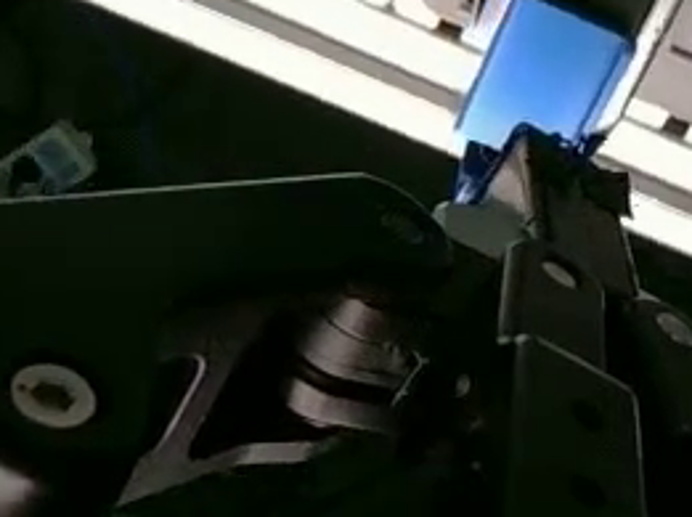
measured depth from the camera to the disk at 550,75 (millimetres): 167
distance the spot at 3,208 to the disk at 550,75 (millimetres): 101
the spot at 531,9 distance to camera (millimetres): 161
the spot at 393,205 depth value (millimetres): 118
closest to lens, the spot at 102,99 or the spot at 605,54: spot at 605,54
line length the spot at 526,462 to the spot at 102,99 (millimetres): 1216
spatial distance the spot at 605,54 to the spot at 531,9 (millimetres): 14
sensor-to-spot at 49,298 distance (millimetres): 84
